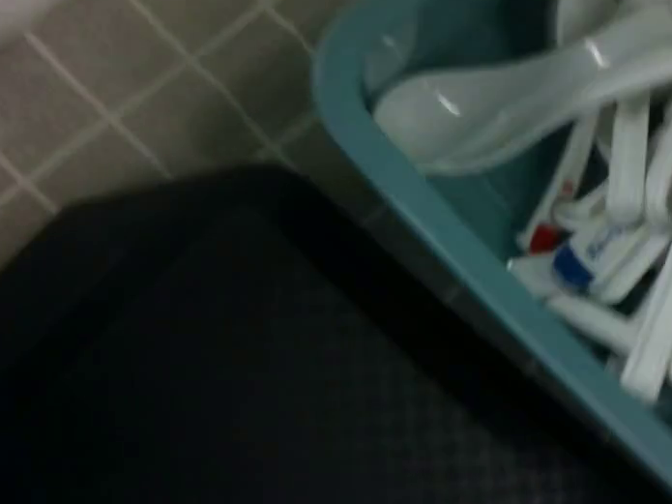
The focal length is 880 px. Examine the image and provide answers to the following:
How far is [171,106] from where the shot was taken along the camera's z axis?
0.349 metres

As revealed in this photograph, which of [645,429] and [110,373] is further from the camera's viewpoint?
[110,373]

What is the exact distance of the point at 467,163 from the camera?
1.137 feet

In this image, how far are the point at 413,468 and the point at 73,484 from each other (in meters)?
0.124

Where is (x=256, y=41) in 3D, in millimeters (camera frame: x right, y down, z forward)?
(-30, -83, 358)

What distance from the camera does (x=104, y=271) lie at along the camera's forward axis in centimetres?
31.9

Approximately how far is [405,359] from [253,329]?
2.39 inches

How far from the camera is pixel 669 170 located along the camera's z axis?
335 millimetres

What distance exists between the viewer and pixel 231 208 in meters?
0.347

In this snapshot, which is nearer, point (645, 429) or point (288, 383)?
point (645, 429)

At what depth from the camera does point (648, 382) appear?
0.301m

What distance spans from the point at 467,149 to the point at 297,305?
9.1cm

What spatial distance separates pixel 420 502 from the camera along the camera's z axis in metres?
0.344

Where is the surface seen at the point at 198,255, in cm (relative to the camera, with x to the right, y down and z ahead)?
(-5.1, 0.2, 34.4)

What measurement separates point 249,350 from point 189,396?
0.027 metres

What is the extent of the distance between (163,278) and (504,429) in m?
0.147

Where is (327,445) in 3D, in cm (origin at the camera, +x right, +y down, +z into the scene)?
(-0.3, 7.5, 34.1)

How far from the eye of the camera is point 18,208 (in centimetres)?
33.5

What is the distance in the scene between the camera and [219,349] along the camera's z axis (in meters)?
0.340

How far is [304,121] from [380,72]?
57 mm

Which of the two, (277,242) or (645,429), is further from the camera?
(277,242)
